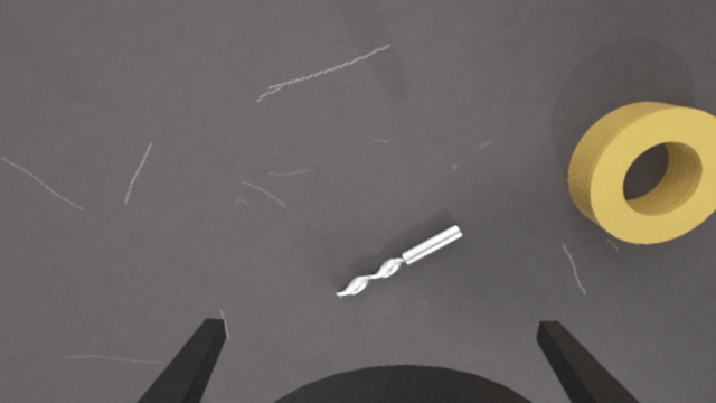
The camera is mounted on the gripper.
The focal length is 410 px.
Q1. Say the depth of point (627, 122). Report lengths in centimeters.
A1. 16.4 cm

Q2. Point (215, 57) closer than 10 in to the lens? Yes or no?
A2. Yes

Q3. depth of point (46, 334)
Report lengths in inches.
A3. 8.4 in

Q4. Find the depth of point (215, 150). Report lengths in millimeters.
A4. 182 mm

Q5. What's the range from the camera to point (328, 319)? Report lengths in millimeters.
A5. 213 mm

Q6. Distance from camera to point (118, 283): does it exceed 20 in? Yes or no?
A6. No

